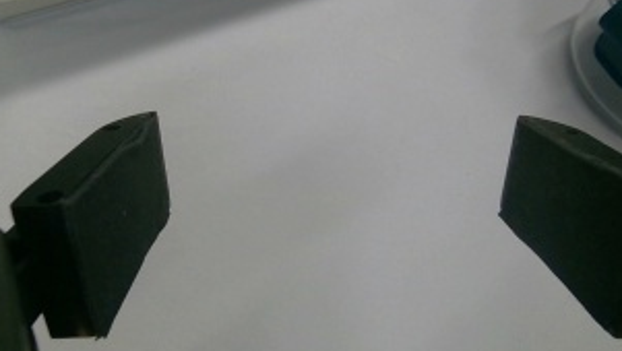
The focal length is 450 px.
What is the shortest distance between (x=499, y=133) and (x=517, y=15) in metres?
0.106

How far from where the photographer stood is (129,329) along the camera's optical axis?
17.6 centimetres

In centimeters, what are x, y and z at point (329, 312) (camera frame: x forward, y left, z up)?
(19.4, -0.8, -5.8)

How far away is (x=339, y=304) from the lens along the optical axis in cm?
19.7

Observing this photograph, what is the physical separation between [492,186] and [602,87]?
0.105 m

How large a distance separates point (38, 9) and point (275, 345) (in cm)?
20.6

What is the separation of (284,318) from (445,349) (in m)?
0.071

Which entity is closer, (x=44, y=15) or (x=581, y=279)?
(x=581, y=279)

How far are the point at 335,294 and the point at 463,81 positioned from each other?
0.503ft

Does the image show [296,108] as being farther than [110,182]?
Yes

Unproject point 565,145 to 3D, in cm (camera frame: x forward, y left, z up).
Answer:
(8.8, -5.0, 0.6)

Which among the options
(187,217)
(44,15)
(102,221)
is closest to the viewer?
(102,221)

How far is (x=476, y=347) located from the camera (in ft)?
0.656

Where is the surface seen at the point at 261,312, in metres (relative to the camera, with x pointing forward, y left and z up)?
(0.189, 0.021, -0.057)

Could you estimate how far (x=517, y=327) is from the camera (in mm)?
208

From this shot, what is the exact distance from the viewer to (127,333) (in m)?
0.176

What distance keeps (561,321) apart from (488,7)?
0.674 feet

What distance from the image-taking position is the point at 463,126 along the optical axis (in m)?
0.254

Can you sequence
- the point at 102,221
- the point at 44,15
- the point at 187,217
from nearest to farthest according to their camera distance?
the point at 102,221 < the point at 187,217 < the point at 44,15

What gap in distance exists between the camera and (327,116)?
239 millimetres

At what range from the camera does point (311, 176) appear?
22.1 cm

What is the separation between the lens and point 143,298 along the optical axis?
7.18 inches

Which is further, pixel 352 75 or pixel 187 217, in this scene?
pixel 352 75
